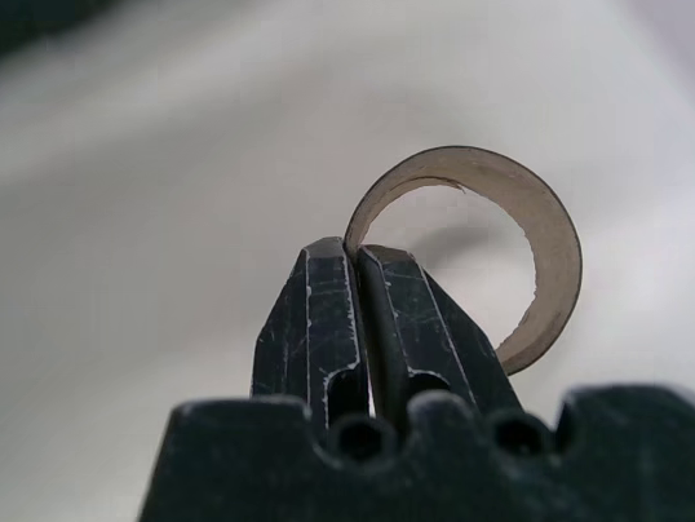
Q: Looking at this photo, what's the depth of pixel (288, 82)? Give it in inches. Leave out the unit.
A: 6.6
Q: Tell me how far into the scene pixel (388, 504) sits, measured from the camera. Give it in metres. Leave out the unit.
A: 0.050
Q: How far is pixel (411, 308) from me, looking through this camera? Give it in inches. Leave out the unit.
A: 3.0
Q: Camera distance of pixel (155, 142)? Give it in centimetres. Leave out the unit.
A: 15.6
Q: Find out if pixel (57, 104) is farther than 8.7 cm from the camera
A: Yes
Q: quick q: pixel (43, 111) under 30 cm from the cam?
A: Yes
